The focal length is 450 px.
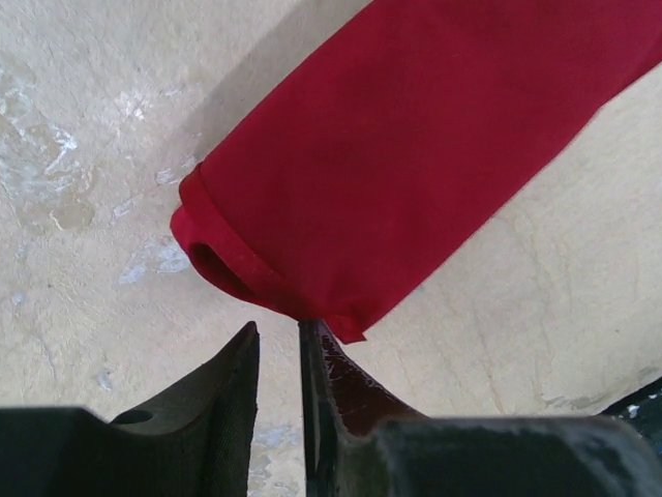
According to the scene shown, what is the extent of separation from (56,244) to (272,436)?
144 millimetres

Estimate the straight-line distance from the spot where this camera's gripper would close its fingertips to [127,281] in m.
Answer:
0.064

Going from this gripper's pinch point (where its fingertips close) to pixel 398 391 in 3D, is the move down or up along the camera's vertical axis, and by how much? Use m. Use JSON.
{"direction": "down", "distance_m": 0.047}

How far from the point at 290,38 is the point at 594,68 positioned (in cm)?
8.8

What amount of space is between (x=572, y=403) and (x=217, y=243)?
243 millimetres

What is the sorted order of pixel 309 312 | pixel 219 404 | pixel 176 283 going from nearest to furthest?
pixel 219 404
pixel 309 312
pixel 176 283

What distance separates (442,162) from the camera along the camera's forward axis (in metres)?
0.136

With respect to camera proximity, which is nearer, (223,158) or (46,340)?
(223,158)

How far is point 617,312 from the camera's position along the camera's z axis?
226 millimetres

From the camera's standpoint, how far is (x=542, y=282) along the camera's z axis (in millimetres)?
204

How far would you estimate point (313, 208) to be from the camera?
0.129m

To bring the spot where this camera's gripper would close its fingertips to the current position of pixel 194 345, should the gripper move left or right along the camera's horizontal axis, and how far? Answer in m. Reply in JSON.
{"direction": "left", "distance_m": 0.043}

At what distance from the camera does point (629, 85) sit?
145mm

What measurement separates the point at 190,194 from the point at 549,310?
0.176m

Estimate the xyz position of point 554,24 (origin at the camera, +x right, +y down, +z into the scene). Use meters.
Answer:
(0.061, -0.061, 0.124)

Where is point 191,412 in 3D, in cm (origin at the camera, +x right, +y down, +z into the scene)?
(-2.4, 2.9, 7.6)

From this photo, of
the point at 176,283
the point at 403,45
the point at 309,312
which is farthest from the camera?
the point at 176,283

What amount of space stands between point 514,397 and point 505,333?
5.5cm

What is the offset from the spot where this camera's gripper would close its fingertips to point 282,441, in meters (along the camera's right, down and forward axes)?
(-0.011, 0.076, 0.087)

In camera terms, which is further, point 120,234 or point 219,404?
point 120,234

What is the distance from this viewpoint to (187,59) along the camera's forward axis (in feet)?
0.411

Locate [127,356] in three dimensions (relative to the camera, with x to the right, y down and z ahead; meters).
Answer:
(-0.086, 0.045, 0.181)

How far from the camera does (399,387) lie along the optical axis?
8.94 inches

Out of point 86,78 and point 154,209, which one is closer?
point 86,78

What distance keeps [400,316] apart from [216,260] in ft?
0.311

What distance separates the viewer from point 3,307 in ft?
0.517

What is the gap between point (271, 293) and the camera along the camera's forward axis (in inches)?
5.14
